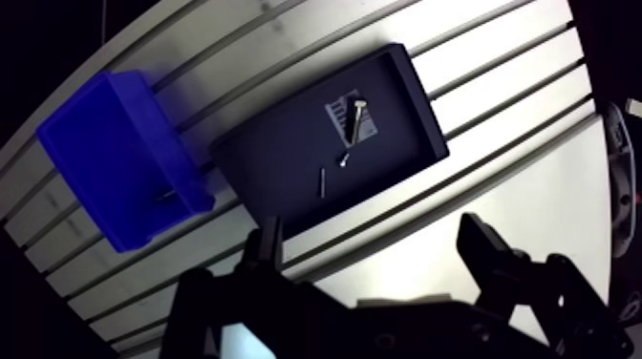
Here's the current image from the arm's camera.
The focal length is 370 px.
**Question:** i need the depth for the slotted aluminium table located at [516, 115]
Use centimetres.
**Answer:** Around 37.2 centimeters.

**Question:** Where along the depth axis is pixel [204, 98], counting from the camera, in centimetres?
**Answer:** Around 35.2 centimeters.

**Question:** From where this photo was taken, how far away is the blue plastic bin located at [119, 158], in centimetres?
**Answer:** Around 36.7 centimeters.

**Question:** What is the true 3D distance from the slotted aluminium table located at [516, 115] to the shallow black rectangular tray located at [271, 181], in centimetres?
**Answer:** Around 29.1 centimeters.

**Question:** Work out how far the small white label located at [341, 108] is from the blue plastic bin located at [119, 158]. Use centimetres.
**Answer:** Around 24.5 centimeters.

**Question:** Judging from the image, how far is pixel [204, 98] from pixel [198, 147], in centimetres?
**Answer:** Around 5.3 centimeters.

**Question:** In this picture, how far from the camera is the small white label located at [341, 108], in centimetres?
**Answer:** Around 35.6 centimeters.

